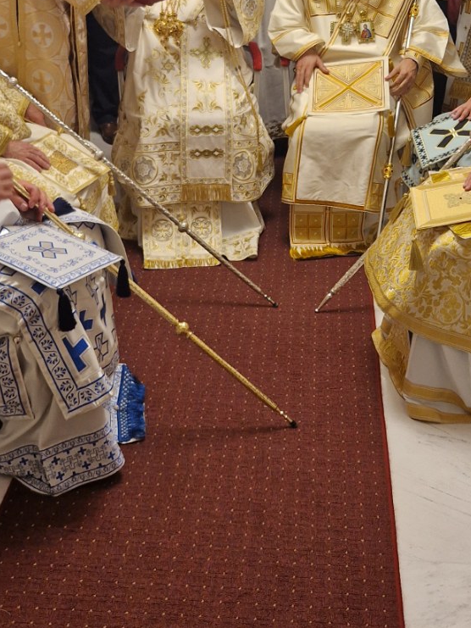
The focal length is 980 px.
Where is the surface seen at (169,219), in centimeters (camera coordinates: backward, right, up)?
(-421, -29, 41)

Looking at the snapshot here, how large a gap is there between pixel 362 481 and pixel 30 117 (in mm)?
2112

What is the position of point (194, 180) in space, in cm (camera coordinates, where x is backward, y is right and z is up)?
(-468, -20, 65)

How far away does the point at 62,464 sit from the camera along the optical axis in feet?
9.84

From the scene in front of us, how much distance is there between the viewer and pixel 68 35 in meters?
4.43

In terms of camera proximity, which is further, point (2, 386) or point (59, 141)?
point (59, 141)

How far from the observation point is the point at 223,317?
408 centimetres

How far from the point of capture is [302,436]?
131 inches

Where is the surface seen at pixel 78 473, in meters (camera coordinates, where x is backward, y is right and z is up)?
(-3.03, -0.47, -0.46)

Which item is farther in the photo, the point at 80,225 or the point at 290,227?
the point at 290,227

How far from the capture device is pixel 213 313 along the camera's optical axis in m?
4.12

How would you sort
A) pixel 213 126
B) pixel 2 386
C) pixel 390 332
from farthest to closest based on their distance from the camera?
pixel 213 126 → pixel 390 332 → pixel 2 386

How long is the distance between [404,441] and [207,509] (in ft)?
2.35

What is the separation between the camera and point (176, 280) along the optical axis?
443 cm

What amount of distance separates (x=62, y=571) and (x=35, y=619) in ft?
0.55

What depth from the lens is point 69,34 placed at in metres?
4.45

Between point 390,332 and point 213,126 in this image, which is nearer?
point 390,332

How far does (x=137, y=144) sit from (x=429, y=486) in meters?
2.35

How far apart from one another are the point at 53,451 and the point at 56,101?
208 centimetres

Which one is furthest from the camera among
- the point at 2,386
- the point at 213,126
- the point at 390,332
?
the point at 213,126

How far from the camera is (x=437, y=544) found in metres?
2.84

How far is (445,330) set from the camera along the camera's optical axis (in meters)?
3.25

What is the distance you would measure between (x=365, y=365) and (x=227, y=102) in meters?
1.60
